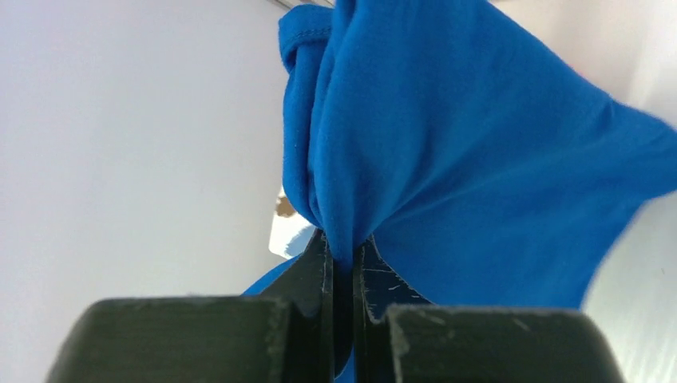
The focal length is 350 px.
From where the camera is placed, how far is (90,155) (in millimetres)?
352

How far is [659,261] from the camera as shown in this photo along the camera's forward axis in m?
0.227

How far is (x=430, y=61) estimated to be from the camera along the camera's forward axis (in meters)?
0.124

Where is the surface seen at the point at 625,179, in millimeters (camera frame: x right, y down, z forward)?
(183, -8, 222)

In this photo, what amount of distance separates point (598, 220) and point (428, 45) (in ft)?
0.634

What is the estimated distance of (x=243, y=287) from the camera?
51.1cm

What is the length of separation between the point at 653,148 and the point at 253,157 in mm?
411

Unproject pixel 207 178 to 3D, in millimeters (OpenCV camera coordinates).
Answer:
(-175, -17, 438)

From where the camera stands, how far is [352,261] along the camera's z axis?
10.3 cm

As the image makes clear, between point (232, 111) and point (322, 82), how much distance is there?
35.6 cm

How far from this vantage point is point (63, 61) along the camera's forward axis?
32.1 cm

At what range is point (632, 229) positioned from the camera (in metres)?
0.239

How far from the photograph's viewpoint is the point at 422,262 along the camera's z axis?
162 mm

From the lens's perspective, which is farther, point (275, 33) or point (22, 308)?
point (275, 33)

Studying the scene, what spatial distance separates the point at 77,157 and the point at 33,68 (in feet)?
0.283

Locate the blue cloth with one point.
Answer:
[447,152]

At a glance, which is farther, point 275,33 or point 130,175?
point 275,33

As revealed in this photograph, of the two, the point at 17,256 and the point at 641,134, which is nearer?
the point at 641,134
